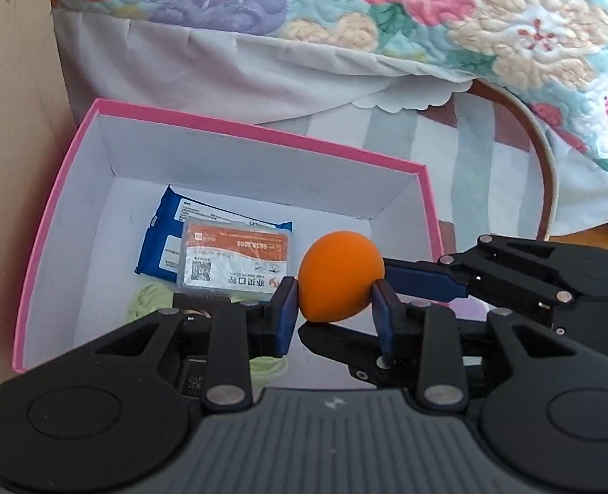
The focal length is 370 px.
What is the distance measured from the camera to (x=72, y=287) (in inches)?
10.03

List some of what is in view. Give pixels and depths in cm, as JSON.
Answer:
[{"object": "pink box", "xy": [56, 212], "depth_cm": 20.8}, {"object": "blue pack", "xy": [161, 238], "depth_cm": 30.6}, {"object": "orange ball", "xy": [340, 277], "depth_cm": 15.6}, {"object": "orange label", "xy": [235, 259], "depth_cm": 28.6}]

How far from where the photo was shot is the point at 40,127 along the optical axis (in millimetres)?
194

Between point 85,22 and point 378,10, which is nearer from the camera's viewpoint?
point 85,22

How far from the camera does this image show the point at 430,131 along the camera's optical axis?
445 mm

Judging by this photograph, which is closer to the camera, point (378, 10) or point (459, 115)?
point (378, 10)

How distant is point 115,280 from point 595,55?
0.50 meters

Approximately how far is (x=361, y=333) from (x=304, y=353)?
190 millimetres

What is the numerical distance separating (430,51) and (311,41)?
13.3 cm

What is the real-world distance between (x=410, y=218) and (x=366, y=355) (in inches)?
8.17

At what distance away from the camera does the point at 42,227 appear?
0.630ft

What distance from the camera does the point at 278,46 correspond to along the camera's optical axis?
0.32m

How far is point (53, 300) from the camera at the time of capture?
215mm

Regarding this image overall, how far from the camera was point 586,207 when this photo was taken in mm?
451

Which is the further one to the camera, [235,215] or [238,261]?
[235,215]

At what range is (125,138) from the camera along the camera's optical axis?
27.7 centimetres

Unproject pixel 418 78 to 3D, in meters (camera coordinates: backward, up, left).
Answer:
(-0.398, 0.201, -0.137)

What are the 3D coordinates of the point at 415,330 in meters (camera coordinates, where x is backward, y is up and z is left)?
(-0.103, -0.025, -0.032)
